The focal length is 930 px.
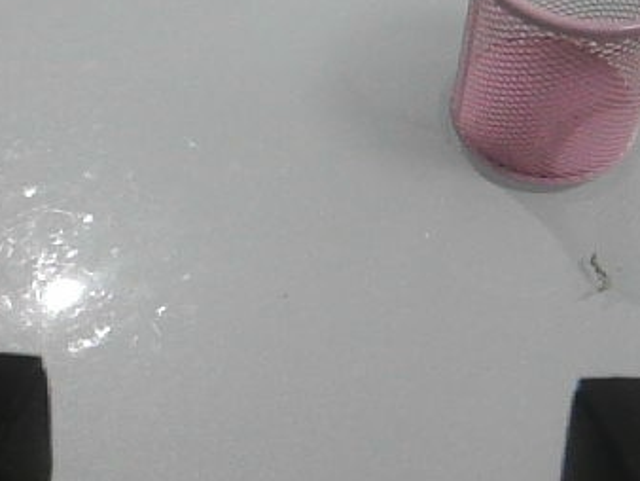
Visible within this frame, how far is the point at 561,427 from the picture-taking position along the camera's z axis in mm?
342

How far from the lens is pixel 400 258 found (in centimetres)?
37.7

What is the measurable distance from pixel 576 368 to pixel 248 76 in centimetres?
19.4

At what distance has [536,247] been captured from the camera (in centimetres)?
37.8

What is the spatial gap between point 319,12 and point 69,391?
0.696 ft

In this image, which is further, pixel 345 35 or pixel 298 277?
pixel 345 35

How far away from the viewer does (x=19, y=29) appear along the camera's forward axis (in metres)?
0.45

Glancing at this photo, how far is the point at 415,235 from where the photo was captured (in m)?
0.38

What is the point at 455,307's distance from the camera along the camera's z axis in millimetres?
366

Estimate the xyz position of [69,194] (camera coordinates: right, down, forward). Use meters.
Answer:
(-0.107, -0.020, 0.397)

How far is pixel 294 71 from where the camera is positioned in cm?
42.7

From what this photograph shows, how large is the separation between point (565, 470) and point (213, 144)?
1.029 ft

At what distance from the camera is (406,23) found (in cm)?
43.9

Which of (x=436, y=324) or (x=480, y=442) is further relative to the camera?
(x=436, y=324)

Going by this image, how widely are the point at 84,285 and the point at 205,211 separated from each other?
2.28 inches

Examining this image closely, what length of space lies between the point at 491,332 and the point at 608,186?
0.09 meters

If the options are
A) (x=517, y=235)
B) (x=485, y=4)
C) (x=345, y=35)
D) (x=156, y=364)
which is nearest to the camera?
(x=485, y=4)

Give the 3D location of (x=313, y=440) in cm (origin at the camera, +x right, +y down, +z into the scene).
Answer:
(-0.2, 7.3, 34.2)

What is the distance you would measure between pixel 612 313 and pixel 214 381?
0.512 feet

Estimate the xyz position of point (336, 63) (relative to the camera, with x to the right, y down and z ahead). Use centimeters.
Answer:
(0.7, -8.2, 42.8)

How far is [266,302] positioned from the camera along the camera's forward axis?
369 mm

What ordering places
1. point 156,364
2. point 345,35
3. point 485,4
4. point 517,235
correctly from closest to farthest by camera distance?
point 485,4, point 156,364, point 517,235, point 345,35

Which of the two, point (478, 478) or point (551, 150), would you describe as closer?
point (478, 478)
